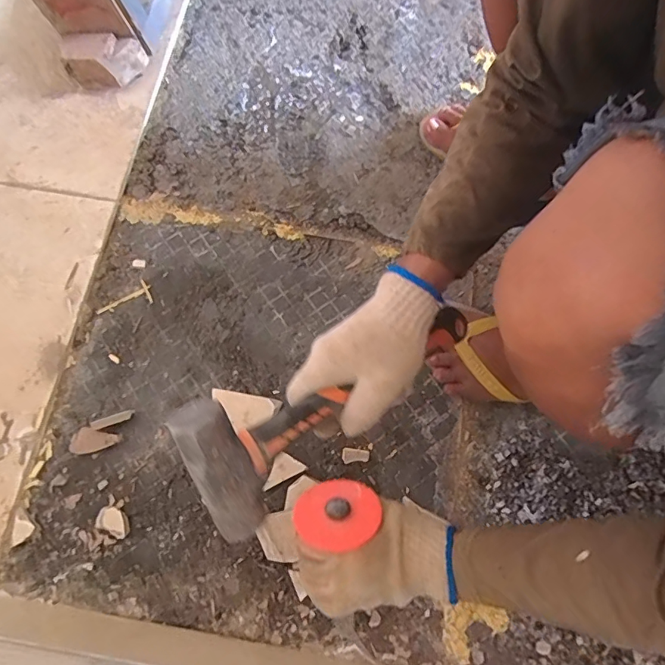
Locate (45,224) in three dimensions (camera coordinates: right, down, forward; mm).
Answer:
(-398, -149, 637)

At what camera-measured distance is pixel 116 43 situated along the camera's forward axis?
66.2cm

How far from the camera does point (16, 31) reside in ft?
2.446

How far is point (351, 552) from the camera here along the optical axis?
1.237 feet

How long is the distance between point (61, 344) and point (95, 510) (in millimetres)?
212

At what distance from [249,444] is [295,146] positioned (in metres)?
0.508

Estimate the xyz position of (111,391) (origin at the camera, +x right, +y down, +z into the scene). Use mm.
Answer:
(-279, 74, 580)

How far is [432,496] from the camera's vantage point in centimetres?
54.6

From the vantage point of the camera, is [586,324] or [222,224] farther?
[222,224]

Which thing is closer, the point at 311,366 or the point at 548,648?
the point at 311,366

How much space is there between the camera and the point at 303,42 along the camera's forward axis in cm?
74.4

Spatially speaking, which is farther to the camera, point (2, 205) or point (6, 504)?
point (2, 205)

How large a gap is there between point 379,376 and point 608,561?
0.202 m

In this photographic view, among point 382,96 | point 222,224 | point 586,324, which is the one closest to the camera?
point 586,324

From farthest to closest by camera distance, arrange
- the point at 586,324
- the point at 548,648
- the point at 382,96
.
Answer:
the point at 382,96
the point at 548,648
the point at 586,324

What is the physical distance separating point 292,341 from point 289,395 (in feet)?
0.742

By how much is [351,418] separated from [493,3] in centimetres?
42.6

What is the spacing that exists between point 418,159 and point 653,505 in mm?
549

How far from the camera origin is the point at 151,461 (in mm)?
556

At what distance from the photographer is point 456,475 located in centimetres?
55.5

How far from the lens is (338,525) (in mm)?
392

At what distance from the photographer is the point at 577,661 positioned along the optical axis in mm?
501

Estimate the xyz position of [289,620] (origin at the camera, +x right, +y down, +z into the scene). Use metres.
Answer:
(-0.047, 0.320, 0.510)
